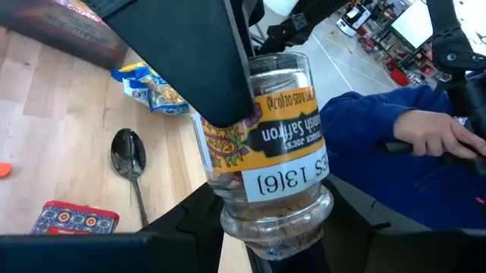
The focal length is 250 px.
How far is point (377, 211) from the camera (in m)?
0.068
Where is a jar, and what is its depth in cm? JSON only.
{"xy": [263, 154], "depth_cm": 6.4}
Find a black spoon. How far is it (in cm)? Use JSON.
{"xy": [129, 160], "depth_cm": 32.1}
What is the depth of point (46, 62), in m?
0.363
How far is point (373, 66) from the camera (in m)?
4.992
